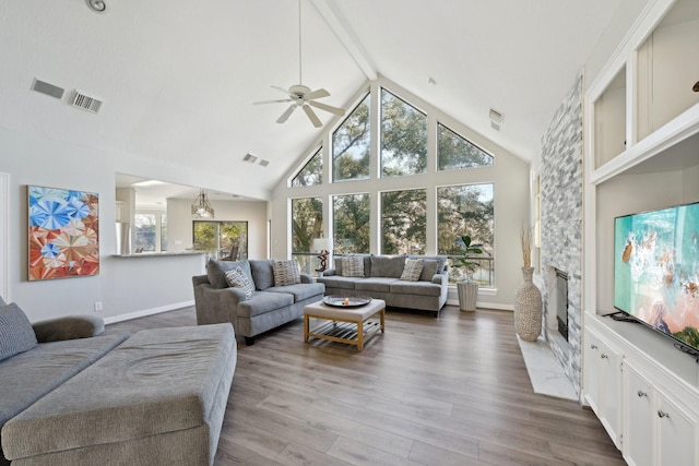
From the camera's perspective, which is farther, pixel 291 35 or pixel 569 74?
pixel 291 35

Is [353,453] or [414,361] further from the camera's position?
[414,361]

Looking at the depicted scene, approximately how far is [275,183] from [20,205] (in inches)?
189

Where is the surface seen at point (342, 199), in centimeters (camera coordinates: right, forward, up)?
(-17, 714, 81)

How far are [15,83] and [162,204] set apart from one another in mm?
6411

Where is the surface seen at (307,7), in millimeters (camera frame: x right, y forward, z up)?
(-570, 4059, 3065)

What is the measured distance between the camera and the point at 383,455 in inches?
68.1

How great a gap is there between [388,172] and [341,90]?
6.58 feet

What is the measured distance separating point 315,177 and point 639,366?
22.1 feet

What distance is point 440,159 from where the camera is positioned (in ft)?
19.8

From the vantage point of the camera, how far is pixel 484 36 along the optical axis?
271 cm

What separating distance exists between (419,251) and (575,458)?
4.60 meters

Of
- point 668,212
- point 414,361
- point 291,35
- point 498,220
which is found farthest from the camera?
point 498,220

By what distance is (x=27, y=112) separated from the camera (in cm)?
353

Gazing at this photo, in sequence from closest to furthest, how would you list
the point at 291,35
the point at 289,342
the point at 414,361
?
the point at 414,361
the point at 289,342
the point at 291,35

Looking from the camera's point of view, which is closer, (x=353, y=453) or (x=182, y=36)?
(x=353, y=453)

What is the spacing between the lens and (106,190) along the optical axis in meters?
4.45

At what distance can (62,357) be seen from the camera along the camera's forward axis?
2.03m

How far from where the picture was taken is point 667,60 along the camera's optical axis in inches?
60.8

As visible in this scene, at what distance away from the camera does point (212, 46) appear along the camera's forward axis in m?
3.96

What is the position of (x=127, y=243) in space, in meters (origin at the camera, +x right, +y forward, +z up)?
(-3.99, 5.38, -0.20)

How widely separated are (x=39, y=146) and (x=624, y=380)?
614 centimetres

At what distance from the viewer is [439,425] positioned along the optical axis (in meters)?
2.01
